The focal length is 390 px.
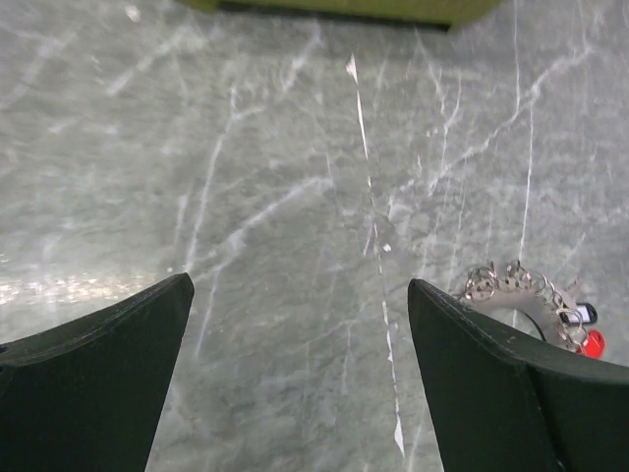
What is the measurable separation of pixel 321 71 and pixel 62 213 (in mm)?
225

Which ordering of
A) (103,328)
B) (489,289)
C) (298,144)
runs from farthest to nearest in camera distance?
1. (489,289)
2. (298,144)
3. (103,328)

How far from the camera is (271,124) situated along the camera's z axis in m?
0.298

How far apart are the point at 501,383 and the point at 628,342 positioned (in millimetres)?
434

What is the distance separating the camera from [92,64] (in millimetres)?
259

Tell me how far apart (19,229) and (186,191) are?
0.098 meters

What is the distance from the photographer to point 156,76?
0.273 meters

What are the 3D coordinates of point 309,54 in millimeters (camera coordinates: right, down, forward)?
(-4, -156, 325)

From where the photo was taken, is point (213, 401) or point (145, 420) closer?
point (145, 420)

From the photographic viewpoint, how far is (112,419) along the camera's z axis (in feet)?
0.305

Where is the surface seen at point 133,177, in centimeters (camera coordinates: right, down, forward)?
(-11.9, -4.0, 25.2)

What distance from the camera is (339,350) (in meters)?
0.277

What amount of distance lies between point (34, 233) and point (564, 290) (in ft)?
1.440

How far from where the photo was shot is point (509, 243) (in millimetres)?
361

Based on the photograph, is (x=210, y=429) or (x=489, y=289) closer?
(x=210, y=429)

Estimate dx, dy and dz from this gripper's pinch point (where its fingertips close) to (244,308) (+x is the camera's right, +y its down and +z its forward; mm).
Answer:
(-41, 29, 110)

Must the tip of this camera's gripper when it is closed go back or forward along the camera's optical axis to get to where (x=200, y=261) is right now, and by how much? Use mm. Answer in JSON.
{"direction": "forward", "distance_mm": 107}

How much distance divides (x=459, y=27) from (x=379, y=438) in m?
0.387

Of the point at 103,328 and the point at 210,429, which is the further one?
the point at 210,429

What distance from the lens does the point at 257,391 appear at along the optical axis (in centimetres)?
25.1

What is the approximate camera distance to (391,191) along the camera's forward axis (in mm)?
325

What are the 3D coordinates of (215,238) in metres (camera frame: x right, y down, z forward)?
(-0.067, 0.000, 0.263)

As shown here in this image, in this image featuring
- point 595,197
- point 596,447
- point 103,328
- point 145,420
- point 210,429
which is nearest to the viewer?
point 596,447

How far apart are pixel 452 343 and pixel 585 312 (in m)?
0.361

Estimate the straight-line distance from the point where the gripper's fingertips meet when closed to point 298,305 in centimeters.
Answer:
12.8

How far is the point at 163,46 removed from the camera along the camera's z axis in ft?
0.917

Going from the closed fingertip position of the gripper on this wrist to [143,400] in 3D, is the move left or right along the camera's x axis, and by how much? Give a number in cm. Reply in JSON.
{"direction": "left", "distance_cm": 4.3}
